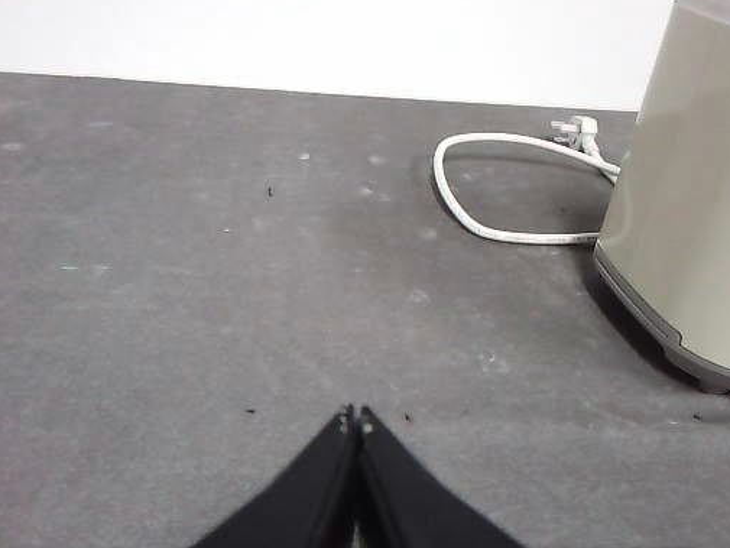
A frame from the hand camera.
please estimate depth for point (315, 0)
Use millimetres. 711
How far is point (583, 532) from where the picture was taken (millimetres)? 261
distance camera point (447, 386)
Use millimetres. 331
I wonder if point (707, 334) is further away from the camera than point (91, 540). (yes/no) yes
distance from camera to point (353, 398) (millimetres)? 316
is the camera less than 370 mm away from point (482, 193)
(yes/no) no
